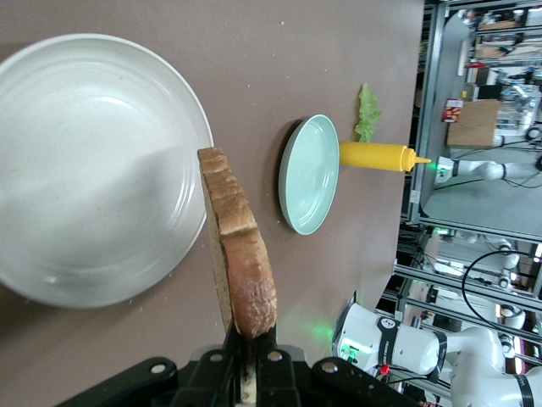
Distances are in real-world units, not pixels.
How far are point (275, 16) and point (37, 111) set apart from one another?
32.7cm

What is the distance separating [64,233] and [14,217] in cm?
3.2

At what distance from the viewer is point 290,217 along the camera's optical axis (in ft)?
1.786

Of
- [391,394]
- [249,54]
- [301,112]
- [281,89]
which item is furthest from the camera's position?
[301,112]

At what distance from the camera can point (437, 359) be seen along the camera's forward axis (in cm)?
85.1

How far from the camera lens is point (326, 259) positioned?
2.471 feet

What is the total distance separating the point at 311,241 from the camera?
0.657 meters

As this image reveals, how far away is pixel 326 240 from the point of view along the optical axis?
28.80 inches

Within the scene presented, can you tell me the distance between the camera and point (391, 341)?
88.1 centimetres

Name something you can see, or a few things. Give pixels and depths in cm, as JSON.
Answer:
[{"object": "bread slice", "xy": [242, 254], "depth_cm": 13.3}, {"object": "bare beige plate", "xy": [85, 170], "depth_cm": 23.6}]

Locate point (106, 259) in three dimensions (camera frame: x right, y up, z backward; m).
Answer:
(-0.139, -0.044, -0.270)

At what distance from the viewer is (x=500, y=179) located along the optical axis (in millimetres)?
2397

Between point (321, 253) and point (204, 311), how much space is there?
1.200 ft

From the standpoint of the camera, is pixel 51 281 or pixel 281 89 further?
pixel 281 89

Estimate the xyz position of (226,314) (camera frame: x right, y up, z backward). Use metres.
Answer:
(-0.025, -0.057, -0.174)

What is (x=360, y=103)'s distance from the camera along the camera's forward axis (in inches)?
30.32

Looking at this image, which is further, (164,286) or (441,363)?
(441,363)

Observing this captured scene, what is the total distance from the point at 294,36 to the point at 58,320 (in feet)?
1.478
